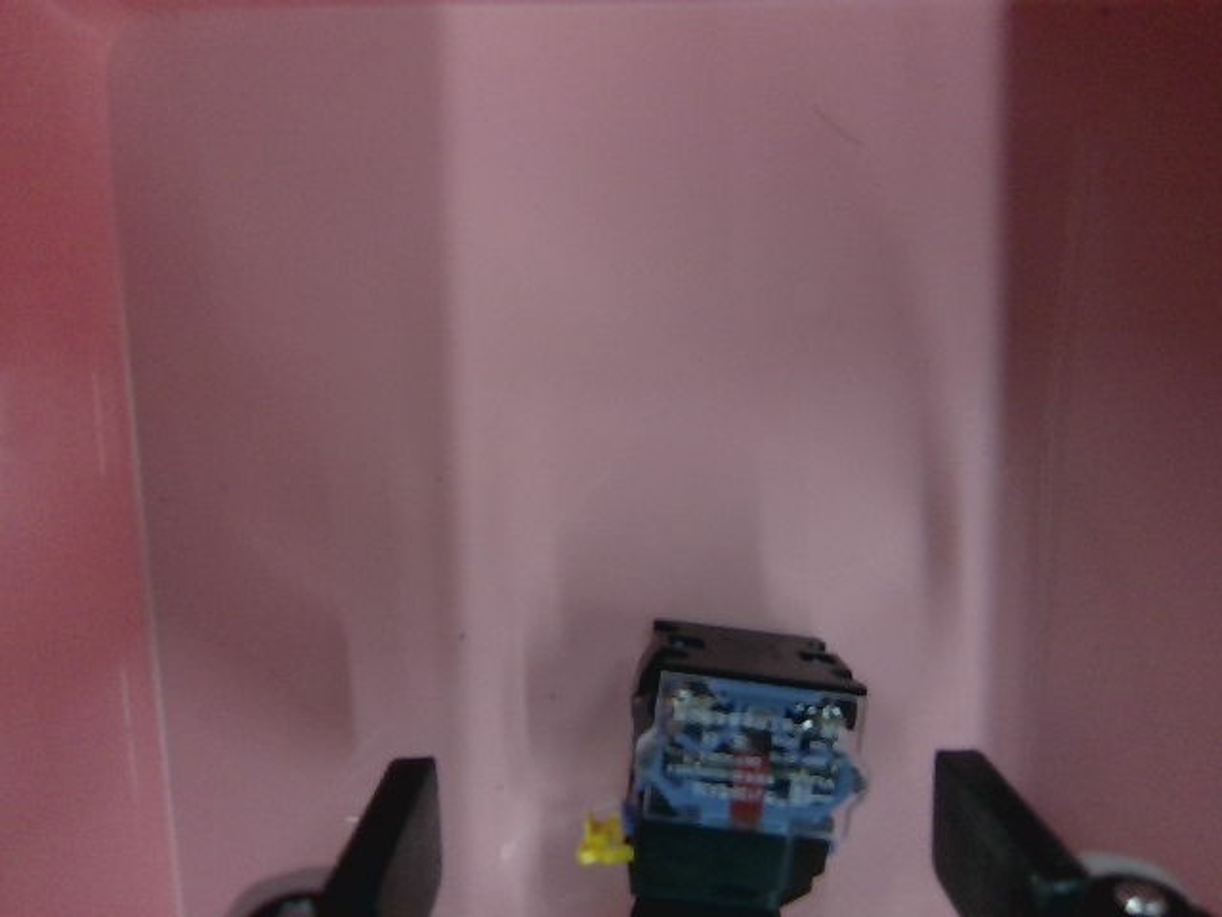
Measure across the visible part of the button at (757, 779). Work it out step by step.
True size ≈ 3.7 cm
Endpoints: (630, 765), (861, 791)
Size in pixels = √((861 − 630)² + (791 − 765)²) = 232 px
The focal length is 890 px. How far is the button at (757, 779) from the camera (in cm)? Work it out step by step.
Distance from the camera = focal length × true size ÷ size in pixels = 890 × 3.7 ÷ 232 = 14.2 cm
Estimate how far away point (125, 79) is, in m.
0.153
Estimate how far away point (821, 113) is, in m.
0.154
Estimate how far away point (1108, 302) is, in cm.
15.7
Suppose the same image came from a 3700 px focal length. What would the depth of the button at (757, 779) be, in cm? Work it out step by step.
Distance from the camera = focal length × true size ÷ size in pixels = 3700 × 3.7 ÷ 232 = 59.0 cm
